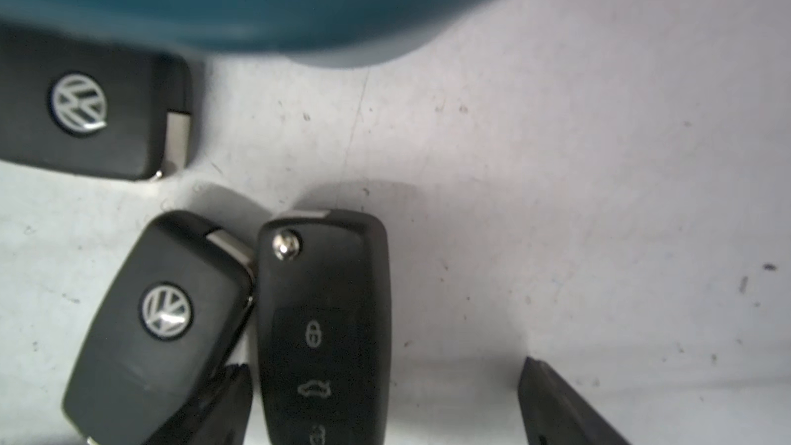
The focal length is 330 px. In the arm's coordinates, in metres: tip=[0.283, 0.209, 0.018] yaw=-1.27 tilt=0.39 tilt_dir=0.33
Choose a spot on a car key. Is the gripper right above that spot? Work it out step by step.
Car key: pixel (324, 338)
Going straight down, the gripper lands at: (388, 383)
Error right in the image ≈ -0.015 m
Error up in the image ≈ 0.019 m
Image right, in the arm's axes = (cos(yaw), sin(yaw)) = (cos(-1.27), sin(-1.27)) = (0.296, -0.955)
Image up, in the arm's axes = (-sin(yaw), cos(yaw)) = (0.955, 0.296)
Move = error right × image right + error up × image up = -0.015 × (0.296, -0.955) + 0.019 × (0.955, 0.296) = (0.014, 0.020) m
Goal = tip + move = (0.283, 0.209) + (0.014, 0.020) = (0.297, 0.229) m
Distance to move = √(0.014² + 0.020²) = 0.024 m
Lined up (within 0.02 m)? 0.024 ≥ 0.02, so no
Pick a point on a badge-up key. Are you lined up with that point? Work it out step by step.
Badge-up key: pixel (157, 334)
Going straight down, the gripper lands at: (388, 383)
Error right in the image ≈ -0.057 m
Error up in the image ≈ 0.019 m
Image right, in the arm's axes = (cos(yaw), sin(yaw)) = (cos(-1.27), sin(-1.27)) = (0.296, -0.955)
Image up, in the arm's axes = (-sin(yaw), cos(yaw)) = (0.955, 0.296)
Move = error right × image right + error up × image up = -0.057 × (0.296, -0.955) + 0.019 × (0.955, 0.296) = (0.001, 0.060) m
Goal = tip + move = (0.283, 0.209) + (0.001, 0.060) = (0.284, 0.269) m
Distance to move = √(0.001² + 0.060²) = 0.060 m
Lined up (within 0.02 m)? 0.060 ≥ 0.02, so no
